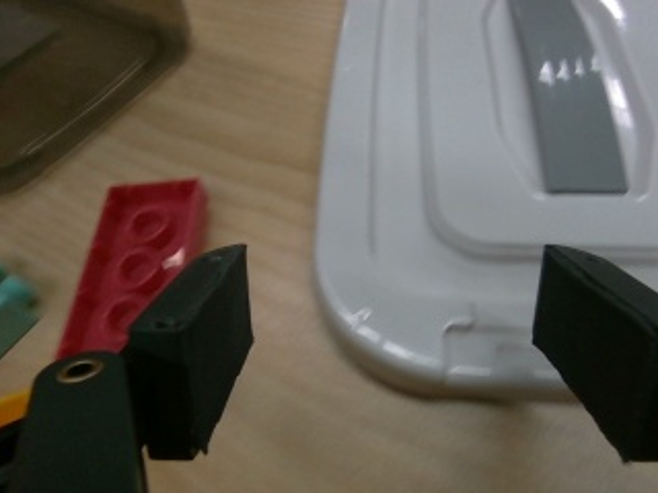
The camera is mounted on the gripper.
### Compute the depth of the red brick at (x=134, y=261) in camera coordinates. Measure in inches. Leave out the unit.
5.5

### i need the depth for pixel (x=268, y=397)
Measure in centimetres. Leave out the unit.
12.3

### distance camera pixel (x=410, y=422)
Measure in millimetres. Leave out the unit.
114

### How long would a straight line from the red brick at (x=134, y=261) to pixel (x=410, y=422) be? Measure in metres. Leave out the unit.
0.094

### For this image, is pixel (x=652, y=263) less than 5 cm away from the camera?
no

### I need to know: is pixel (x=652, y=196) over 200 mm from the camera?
no

